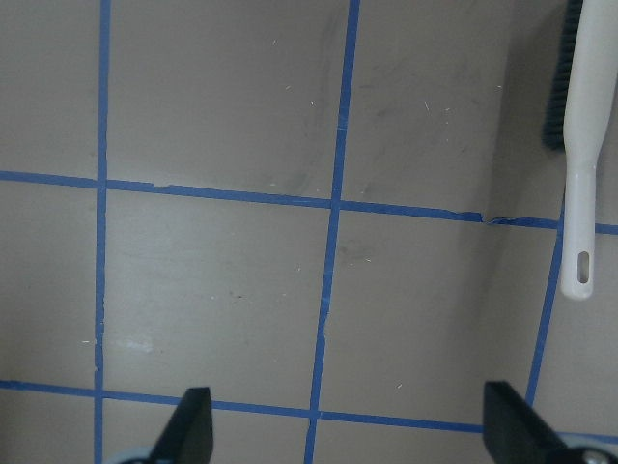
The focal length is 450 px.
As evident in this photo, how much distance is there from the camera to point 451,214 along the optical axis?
1.525 ft

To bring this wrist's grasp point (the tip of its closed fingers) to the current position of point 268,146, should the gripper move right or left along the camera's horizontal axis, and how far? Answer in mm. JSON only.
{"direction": "left", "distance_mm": 54}

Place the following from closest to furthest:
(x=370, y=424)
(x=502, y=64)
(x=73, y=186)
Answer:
1. (x=502, y=64)
2. (x=73, y=186)
3. (x=370, y=424)

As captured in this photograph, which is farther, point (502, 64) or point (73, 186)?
point (73, 186)

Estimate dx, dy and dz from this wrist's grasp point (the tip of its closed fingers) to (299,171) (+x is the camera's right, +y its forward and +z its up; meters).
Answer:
(-0.023, 0.301, 0.122)

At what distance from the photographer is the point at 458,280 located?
477mm

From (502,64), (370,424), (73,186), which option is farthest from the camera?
(370,424)

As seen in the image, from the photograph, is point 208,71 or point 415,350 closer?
point 208,71

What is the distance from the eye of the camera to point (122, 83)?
450 mm

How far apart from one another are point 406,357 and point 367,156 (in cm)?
22.3

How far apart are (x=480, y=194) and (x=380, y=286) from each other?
0.140 meters

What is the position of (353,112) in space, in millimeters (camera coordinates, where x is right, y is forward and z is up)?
(44, 450, 121)

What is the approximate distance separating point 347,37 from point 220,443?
0.462 m

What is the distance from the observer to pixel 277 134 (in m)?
0.456

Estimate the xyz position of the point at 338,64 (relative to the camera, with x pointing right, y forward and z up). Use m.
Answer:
(0.028, 0.442, 0.167)

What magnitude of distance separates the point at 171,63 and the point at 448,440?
505mm

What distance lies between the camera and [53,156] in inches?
18.29

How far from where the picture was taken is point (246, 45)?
44.2 cm

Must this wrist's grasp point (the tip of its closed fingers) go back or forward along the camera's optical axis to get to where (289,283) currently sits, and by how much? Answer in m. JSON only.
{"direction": "forward", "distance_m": 0.321}

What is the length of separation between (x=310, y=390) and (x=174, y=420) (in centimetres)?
40.0

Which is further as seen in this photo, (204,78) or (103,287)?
(103,287)

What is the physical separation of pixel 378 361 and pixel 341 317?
0.065 metres

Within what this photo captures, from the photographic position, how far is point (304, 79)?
0.446 m

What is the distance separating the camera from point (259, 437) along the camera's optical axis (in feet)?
1.685

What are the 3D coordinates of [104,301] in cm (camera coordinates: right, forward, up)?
(-22.5, 49.0, -7.4)

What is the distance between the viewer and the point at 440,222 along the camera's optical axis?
0.467 m

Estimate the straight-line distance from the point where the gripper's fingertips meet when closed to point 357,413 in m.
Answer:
0.376
